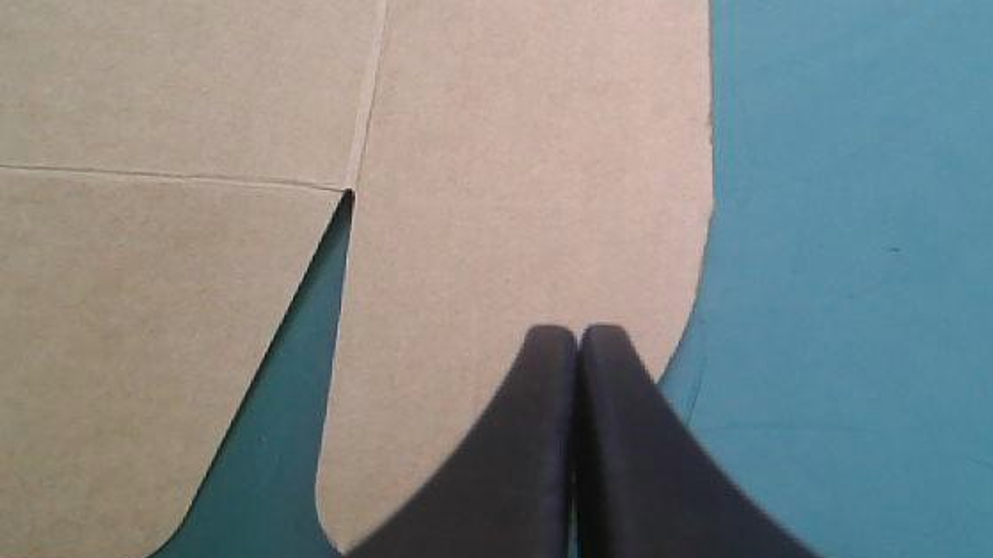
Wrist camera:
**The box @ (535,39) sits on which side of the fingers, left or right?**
Left

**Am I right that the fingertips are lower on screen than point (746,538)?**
No

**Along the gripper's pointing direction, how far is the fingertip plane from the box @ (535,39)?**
5.9 inches

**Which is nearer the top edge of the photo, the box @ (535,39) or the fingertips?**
The box @ (535,39)

